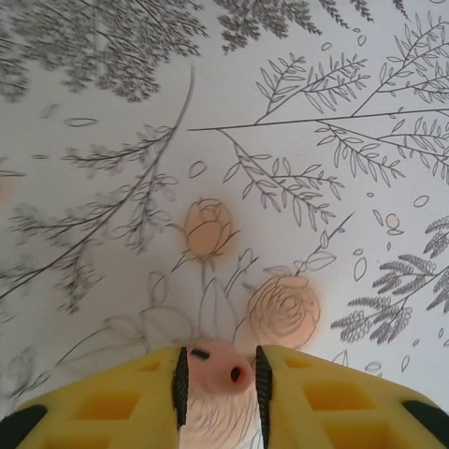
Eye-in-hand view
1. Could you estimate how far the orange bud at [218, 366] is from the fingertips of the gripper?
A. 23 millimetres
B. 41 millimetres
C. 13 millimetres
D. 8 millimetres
A.
